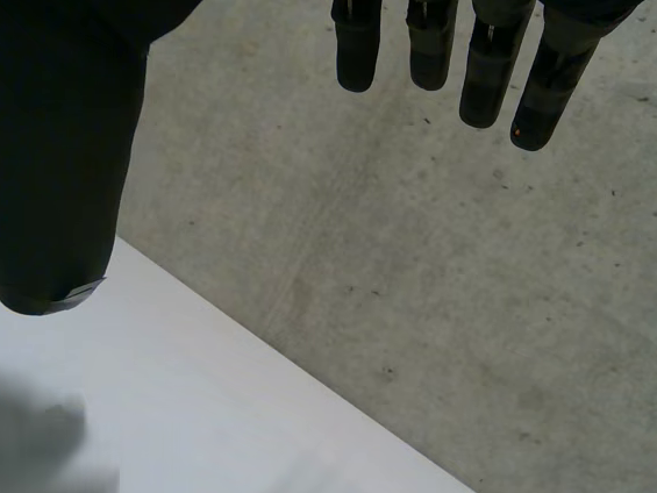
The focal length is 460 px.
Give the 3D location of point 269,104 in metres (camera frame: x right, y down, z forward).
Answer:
(-0.097, -0.235, 0.760)

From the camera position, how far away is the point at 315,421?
0.597 m

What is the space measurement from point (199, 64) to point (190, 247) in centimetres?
32.1

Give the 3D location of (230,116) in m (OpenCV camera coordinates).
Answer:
(-0.166, -0.221, 0.786)

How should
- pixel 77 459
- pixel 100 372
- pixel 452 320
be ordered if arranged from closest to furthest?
pixel 77 459, pixel 100 372, pixel 452 320

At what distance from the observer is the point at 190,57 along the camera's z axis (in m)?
0.818

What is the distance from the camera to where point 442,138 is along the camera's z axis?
659mm

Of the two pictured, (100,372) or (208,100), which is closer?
(100,372)

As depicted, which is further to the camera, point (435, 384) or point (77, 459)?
point (435, 384)

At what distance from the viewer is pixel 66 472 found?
35.2cm

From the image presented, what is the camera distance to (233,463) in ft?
1.474

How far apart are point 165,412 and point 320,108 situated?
0.490m

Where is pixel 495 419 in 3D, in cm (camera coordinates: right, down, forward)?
(23.4, 24.1, 62.8)

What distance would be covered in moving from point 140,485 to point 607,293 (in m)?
0.573

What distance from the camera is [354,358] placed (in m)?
0.703

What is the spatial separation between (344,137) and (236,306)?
1.087 feet

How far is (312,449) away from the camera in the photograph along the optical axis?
1.755ft

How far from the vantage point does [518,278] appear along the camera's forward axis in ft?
2.035

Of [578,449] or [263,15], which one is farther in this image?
[263,15]

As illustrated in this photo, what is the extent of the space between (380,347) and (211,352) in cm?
24.7

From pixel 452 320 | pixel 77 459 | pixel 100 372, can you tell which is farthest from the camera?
pixel 452 320

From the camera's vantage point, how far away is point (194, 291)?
80.8 centimetres

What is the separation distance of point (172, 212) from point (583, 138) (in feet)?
2.173
